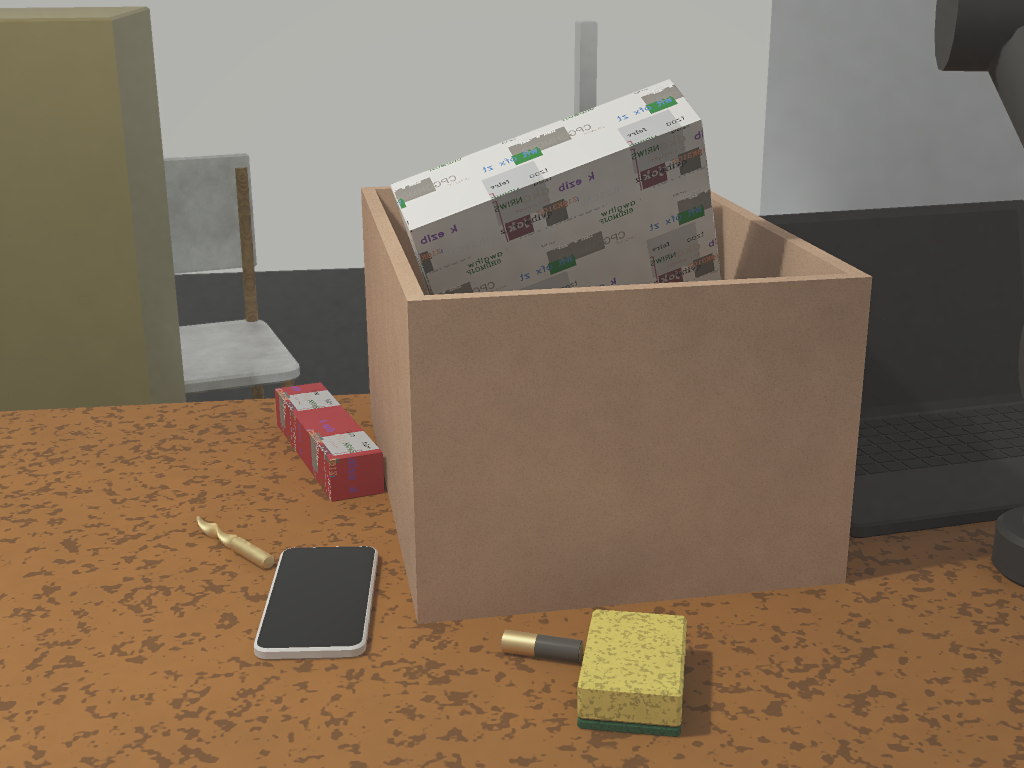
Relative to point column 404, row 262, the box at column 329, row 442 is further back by 18.5 cm.
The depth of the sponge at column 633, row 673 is 72.6 cm.
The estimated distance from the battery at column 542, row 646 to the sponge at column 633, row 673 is 8.1 cm.
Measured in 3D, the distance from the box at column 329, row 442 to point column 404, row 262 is 24.0 cm.
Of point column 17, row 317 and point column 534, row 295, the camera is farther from point column 17, row 317.
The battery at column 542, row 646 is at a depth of 79.0 cm.
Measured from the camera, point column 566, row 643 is 78.8 cm away.
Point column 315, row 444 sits 105.3 cm from the camera.
